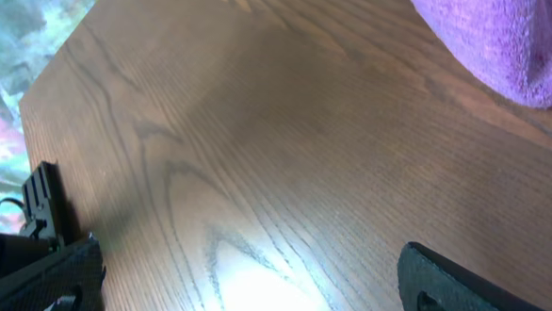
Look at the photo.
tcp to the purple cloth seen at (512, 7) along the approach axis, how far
In the pointing direction, the distance still to close between the jaws and the purple cloth is 9.5 cm.
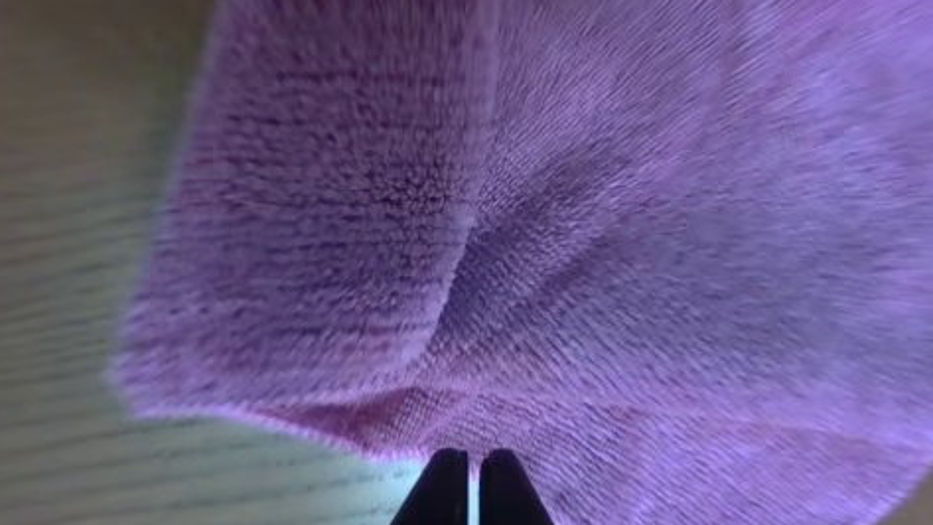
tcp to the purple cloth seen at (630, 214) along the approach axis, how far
In the pointing direction, the distance still to close between the jaws and the purple cloth is 5.3 cm.
